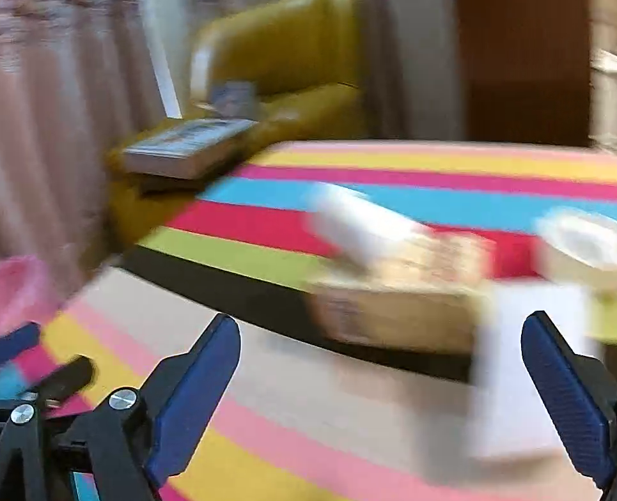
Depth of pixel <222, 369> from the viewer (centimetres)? approx. 10.5 centimetres
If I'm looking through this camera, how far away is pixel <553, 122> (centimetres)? approx. 60.8 centimetres
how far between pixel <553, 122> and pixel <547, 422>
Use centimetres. approx. 68.0 centimetres
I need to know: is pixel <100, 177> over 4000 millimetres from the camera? no
